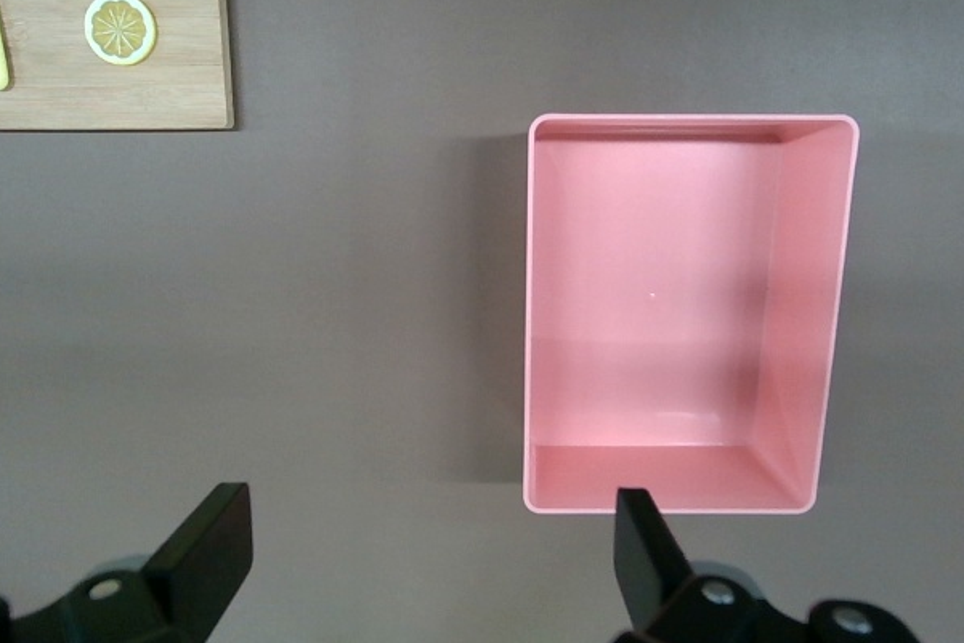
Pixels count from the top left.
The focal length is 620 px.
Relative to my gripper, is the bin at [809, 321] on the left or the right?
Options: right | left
right
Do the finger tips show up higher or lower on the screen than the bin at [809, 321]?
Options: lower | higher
lower
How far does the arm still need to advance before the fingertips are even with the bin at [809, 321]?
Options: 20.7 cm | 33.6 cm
33.6 cm
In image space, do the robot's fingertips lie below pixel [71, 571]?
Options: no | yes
no
